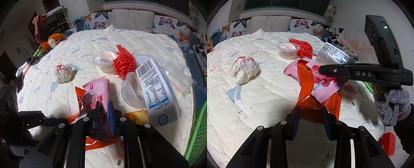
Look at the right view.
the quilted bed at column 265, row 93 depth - 0.130m
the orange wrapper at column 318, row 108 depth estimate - 0.128m
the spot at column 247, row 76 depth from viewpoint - 0.119m
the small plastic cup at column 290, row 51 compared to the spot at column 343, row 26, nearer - The small plastic cup at column 290, row 51
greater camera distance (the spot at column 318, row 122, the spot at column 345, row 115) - The spot at column 345, row 115
